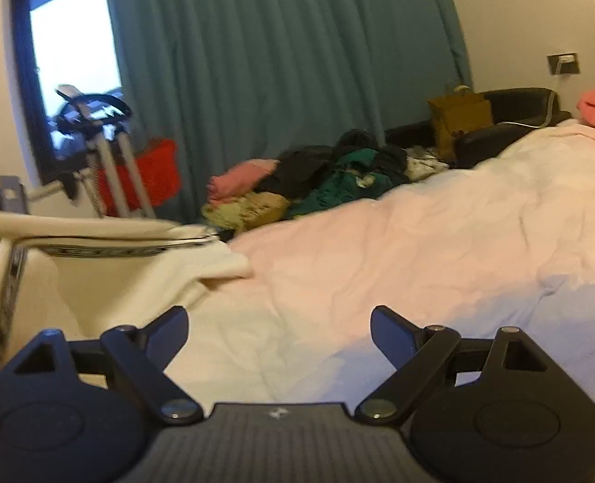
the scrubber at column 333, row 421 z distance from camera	not in the image
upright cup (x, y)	upright cup not visible
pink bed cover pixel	column 411, row 244
